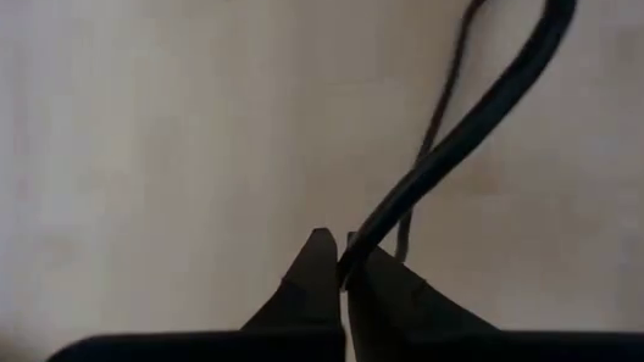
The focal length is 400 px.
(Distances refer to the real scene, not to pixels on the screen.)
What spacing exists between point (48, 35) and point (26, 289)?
188 mm

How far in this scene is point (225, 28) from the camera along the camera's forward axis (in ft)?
0.76

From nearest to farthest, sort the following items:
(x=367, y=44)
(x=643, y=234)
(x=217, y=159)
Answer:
(x=643, y=234), (x=367, y=44), (x=217, y=159)

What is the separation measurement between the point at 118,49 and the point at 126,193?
0.10 meters

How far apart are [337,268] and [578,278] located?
14.1 cm

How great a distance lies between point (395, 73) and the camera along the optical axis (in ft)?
0.65

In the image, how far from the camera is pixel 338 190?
0.21 m

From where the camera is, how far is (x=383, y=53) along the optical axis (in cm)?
20.1

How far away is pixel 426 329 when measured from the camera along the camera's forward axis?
5.9 cm

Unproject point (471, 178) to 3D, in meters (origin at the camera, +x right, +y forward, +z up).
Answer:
(0.069, 0.186, 0.001)

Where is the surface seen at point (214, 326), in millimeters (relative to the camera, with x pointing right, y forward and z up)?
(-64, 229, -85)

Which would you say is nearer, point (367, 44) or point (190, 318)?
point (367, 44)

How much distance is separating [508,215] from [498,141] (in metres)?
0.03

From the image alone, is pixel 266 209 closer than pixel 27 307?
Yes

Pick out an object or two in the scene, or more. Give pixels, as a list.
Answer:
- thin black cord (471, 120)

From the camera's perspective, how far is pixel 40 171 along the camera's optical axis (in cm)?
28.0

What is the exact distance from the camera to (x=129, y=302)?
9.84 inches

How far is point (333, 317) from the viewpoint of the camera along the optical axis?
62 mm
